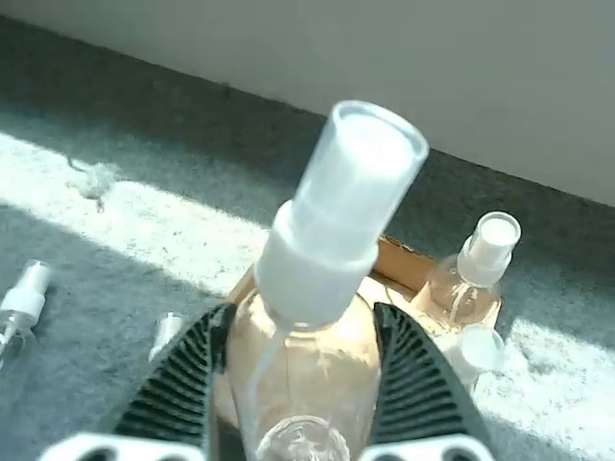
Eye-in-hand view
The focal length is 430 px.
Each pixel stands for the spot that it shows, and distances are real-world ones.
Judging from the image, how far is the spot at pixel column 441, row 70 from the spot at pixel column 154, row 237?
Just about 267 mm.
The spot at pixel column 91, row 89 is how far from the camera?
Close to 428 mm.
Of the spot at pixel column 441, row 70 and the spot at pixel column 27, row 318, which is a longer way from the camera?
The spot at pixel column 441, row 70, I'd say.
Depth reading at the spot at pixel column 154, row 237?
It's 337 mm away.
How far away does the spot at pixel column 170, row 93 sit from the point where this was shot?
Its depth is about 434 mm.
